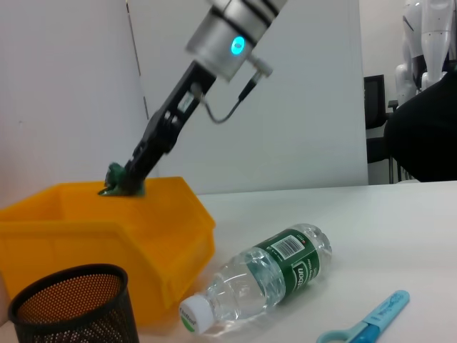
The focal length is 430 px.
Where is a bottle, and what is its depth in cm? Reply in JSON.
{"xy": [262, 275], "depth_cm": 41.4}
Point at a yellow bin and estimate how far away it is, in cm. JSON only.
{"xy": [156, 235], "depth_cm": 53.9}
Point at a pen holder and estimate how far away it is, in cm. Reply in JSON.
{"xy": [80, 304], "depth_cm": 35.0}
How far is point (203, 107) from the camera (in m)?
0.81
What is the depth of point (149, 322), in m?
0.44
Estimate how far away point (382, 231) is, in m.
0.58
